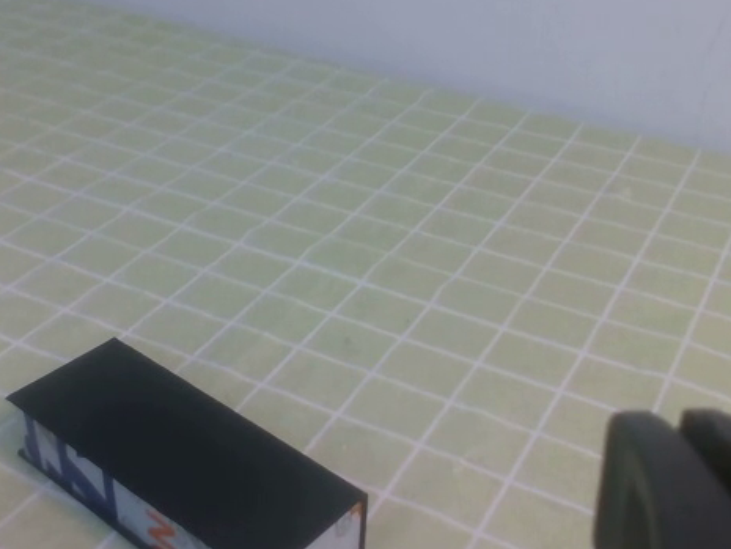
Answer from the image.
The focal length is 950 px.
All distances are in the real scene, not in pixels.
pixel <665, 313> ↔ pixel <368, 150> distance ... 0.294 m
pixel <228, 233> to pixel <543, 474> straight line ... 0.301 m
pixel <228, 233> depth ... 0.678 m
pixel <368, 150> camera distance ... 0.792 m
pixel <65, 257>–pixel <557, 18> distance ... 0.434 m
